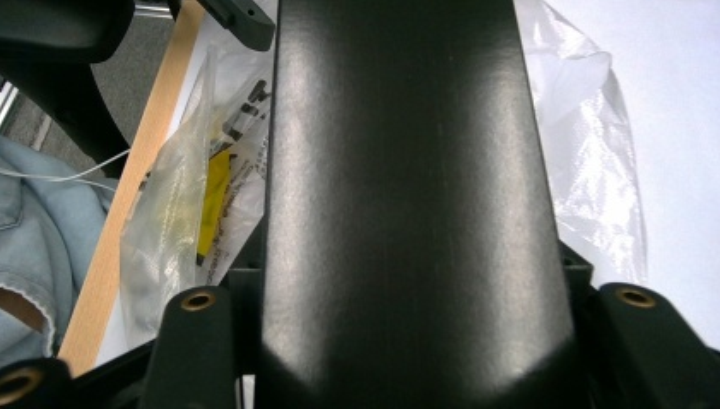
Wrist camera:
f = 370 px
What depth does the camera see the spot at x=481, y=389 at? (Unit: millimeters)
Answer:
I'd estimate 61 mm.
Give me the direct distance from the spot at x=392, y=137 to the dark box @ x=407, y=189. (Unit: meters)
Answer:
Around 0.011 m, point to point.
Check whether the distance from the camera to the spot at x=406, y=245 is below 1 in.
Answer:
No.
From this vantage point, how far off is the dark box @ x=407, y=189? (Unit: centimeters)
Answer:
Roughly 7.2 cm.
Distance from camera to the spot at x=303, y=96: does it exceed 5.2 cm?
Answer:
Yes.
